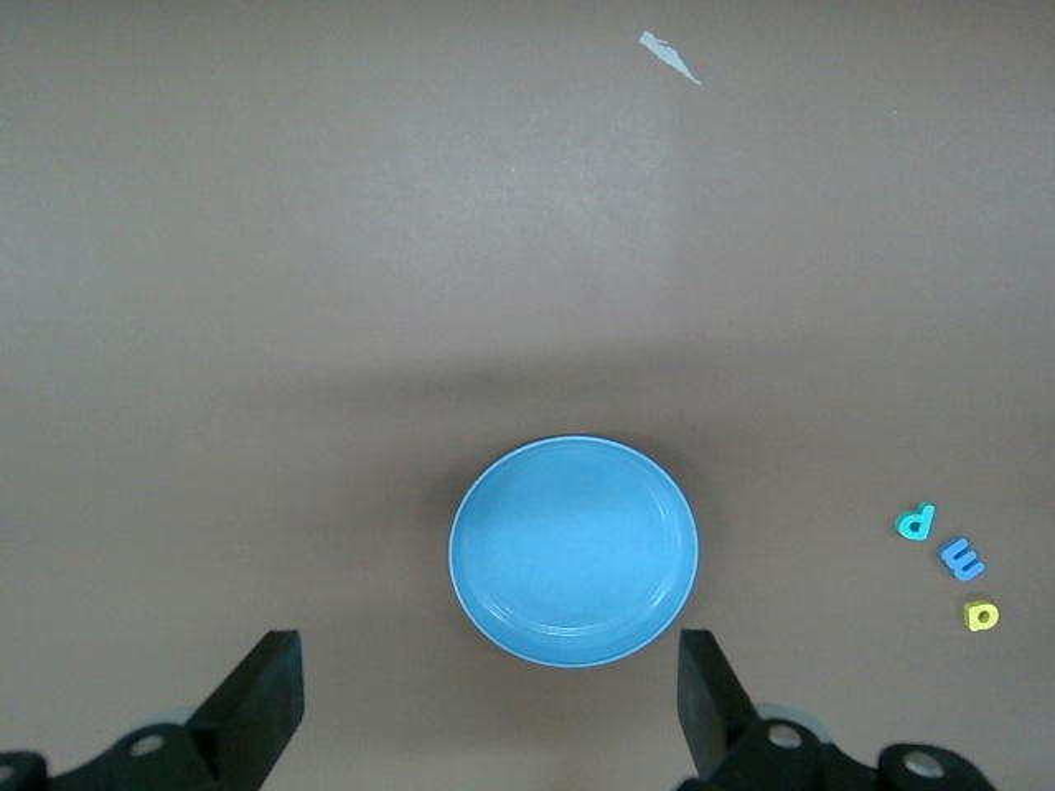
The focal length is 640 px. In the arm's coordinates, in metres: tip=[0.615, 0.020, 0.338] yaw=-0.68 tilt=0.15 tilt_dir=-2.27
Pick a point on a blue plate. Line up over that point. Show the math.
Blue plate: pixel (574, 551)
Going straight down, the gripper lands at: (520, 379)
Gap right in the picture ≈ 0.041 m
Gap up in the picture ≈ -0.143 m
Picture right, in the arm's axes = (cos(yaw), sin(yaw)) = (cos(-0.68), sin(-0.68)) = (0.778, -0.629)
Picture up, in the arm's axes = (-sin(yaw), cos(yaw)) = (0.629, 0.778)
Move = gap right × picture right + gap up × picture up = 0.041 × (0.778, -0.629) + (-0.143) × (0.629, 0.778) = (-0.058, -0.137) m
New position = tip + move = (0.615, 0.020) + (-0.058, -0.137) = (0.557, -0.117) m
Distance to move = √((-0.058)² + (-0.137)²) = 0.149 m
Lined up before moving (within 0.02 m)? 0.149 ≥ 0.02, so no
